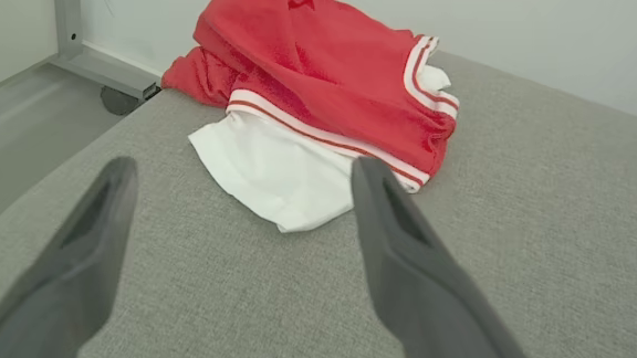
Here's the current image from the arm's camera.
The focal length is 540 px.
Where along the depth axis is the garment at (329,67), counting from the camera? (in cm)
About 39.5 cm.
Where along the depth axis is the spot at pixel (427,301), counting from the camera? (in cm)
About 7.9 cm.
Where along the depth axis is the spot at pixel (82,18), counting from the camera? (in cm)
About 89.0 cm.
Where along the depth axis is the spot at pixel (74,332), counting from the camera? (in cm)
About 7.7 cm.
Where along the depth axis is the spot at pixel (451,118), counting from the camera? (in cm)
About 36.2 cm.
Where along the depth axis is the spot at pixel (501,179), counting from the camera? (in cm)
About 37.6 cm.
